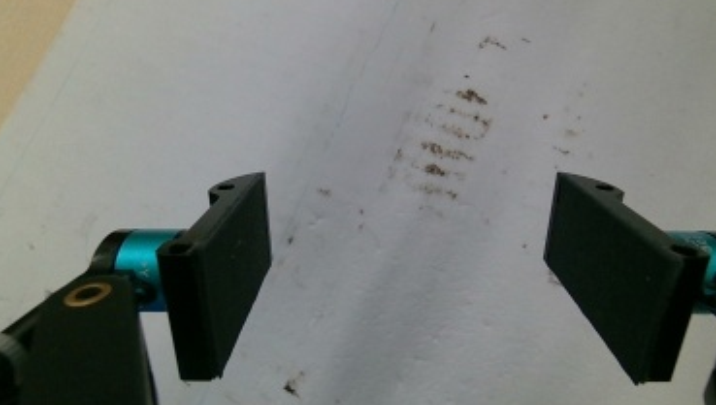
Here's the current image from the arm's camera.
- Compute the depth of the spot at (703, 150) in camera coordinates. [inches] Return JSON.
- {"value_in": 8}
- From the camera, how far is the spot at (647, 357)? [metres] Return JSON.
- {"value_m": 0.07}
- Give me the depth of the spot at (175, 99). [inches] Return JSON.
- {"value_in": 10}
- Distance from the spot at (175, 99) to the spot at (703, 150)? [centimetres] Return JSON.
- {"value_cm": 29}
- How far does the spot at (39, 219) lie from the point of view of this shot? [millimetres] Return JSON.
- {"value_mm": 264}
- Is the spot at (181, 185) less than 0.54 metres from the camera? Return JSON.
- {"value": true}
